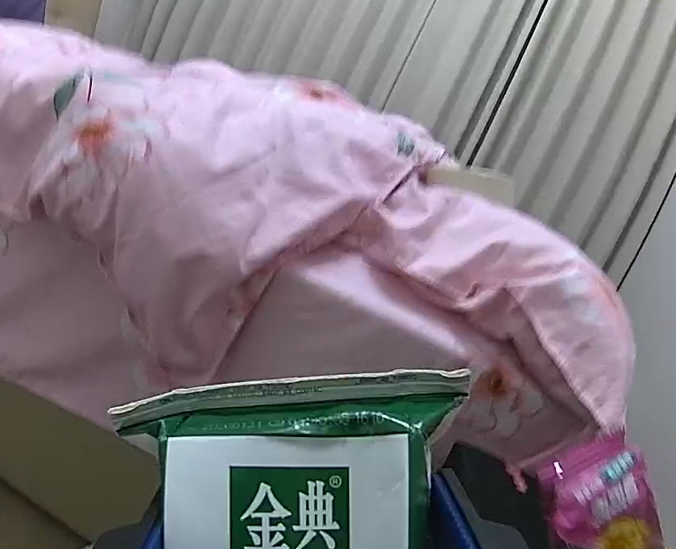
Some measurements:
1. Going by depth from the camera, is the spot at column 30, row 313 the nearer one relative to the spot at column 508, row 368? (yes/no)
no
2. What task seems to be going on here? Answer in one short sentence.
A gripper seems to be holding a package up near a bed.
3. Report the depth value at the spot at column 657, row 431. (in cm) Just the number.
130.0
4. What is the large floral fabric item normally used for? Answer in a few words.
Keeping warm in bed
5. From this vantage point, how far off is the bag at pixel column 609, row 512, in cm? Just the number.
14.0
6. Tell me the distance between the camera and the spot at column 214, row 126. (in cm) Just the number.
43.2
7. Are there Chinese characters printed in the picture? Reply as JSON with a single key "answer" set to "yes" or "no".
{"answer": "yes"}
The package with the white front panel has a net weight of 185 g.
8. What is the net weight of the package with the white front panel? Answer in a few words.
185 g
